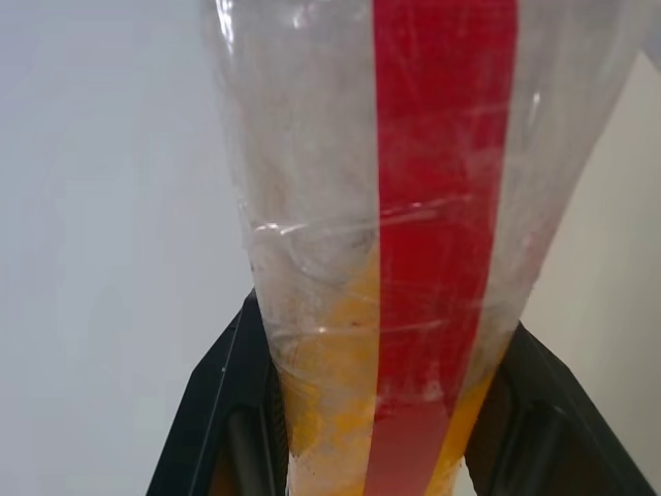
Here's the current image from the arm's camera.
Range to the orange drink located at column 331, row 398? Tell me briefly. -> Close to 6.3 cm.
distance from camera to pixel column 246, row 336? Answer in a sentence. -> I'd estimate 6.8 cm.
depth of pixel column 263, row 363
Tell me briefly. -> 6.3 cm from the camera.
